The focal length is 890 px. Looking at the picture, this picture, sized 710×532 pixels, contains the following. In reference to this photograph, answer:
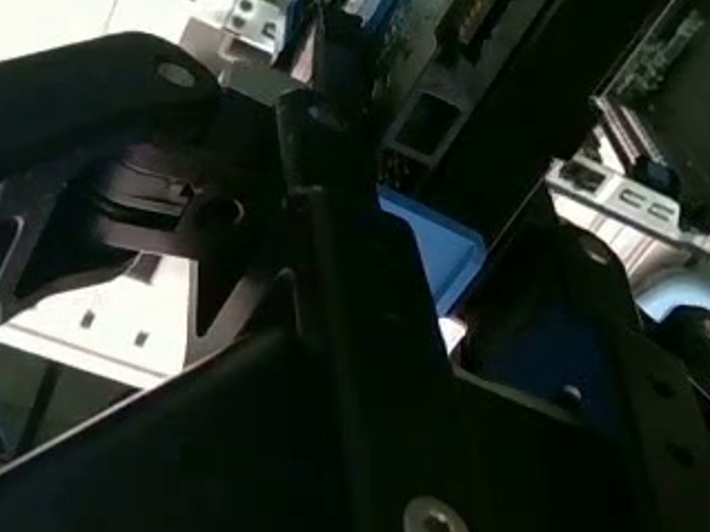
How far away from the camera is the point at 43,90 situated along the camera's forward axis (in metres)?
0.092

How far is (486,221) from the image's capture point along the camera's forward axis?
0.413 ft

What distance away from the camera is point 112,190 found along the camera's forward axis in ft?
0.344

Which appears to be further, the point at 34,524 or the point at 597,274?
the point at 597,274

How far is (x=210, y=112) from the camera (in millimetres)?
109

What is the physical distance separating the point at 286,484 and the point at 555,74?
0.067 meters

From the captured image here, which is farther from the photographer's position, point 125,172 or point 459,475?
point 125,172

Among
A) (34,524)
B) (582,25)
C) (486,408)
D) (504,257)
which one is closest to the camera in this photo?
(34,524)

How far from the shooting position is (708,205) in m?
0.396

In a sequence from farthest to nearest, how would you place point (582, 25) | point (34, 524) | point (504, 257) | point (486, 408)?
1. point (504, 257)
2. point (582, 25)
3. point (486, 408)
4. point (34, 524)

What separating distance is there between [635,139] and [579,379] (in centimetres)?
38.8

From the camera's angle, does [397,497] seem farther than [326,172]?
No

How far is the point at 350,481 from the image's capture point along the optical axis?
6.8 centimetres

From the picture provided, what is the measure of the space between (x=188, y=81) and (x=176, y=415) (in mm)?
48

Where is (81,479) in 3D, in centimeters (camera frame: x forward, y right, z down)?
(6.7, -2.0, 1.5)

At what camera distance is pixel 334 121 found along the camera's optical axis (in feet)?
0.373

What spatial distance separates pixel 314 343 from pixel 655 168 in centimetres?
35.0

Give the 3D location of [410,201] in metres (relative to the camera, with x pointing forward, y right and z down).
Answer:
(0.118, 0.007, -0.009)

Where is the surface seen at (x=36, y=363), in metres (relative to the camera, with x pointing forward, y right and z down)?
(1.640, -0.580, 0.176)

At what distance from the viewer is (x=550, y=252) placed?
120mm

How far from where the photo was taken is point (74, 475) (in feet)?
0.219

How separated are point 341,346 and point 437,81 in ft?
0.168
